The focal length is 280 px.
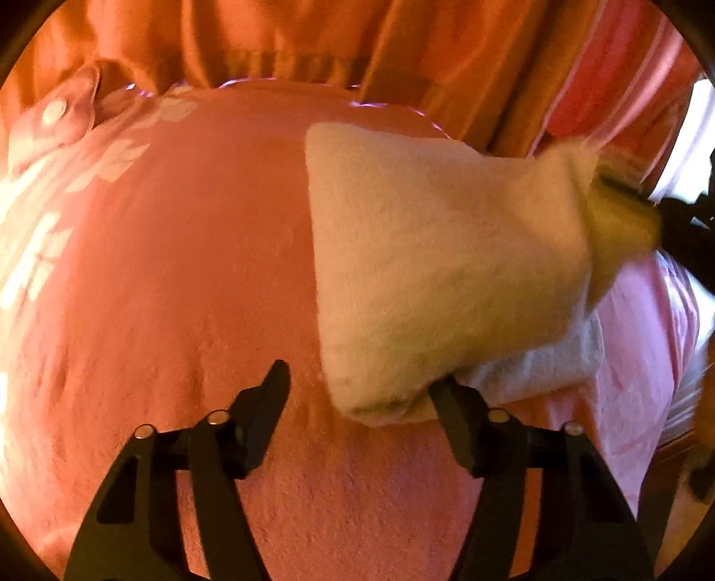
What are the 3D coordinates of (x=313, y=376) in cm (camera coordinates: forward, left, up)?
(13.7, 2.3, -4.4)

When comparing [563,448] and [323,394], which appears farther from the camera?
[323,394]

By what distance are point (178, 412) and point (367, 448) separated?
0.319ft

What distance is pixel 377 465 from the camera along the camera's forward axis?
0.119 meters

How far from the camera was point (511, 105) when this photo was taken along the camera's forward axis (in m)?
0.312

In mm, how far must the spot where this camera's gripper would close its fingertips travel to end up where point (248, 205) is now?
146

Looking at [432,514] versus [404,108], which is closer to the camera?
[432,514]

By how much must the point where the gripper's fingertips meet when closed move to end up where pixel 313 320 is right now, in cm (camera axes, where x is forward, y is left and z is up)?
(2.4, 2.5, 1.9)

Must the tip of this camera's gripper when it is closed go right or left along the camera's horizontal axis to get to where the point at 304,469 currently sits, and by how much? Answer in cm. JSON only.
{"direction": "left", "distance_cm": 2.5}

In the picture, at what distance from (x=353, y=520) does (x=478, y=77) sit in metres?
0.513

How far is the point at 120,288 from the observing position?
0.130m

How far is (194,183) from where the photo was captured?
0.195 meters

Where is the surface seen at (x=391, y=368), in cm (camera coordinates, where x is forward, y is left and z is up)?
(8.9, -1.1, -2.6)

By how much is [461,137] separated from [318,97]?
0.238 m

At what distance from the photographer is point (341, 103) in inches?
14.24

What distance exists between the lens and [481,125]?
13.84 inches

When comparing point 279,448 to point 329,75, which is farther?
point 329,75

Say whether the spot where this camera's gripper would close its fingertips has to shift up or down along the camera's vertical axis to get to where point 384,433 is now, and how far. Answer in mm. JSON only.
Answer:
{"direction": "down", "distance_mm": 39}

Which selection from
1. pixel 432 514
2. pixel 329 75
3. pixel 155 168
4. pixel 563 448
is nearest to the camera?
pixel 563 448

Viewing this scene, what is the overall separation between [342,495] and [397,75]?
1.660 feet

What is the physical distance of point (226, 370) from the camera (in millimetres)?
127

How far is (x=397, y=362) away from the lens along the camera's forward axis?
3.52 inches

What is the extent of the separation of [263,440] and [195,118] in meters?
0.377

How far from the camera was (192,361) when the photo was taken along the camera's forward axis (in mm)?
124

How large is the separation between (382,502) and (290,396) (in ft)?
0.239

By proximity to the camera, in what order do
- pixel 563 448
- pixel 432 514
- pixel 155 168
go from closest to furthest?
pixel 563 448
pixel 432 514
pixel 155 168

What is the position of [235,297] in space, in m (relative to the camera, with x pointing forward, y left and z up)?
(0.150, 0.071, -0.003)
